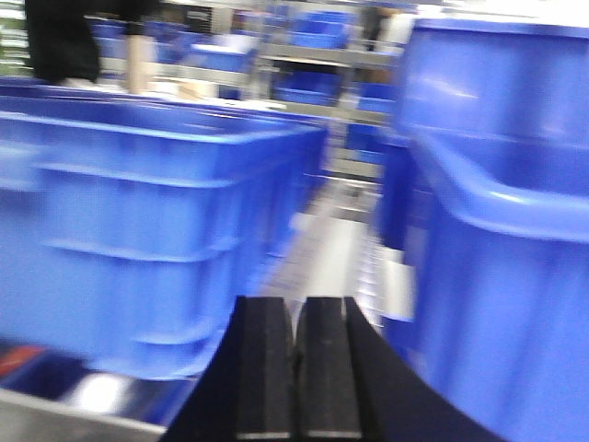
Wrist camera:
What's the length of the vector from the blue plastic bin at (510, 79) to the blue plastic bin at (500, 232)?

47.4 cm

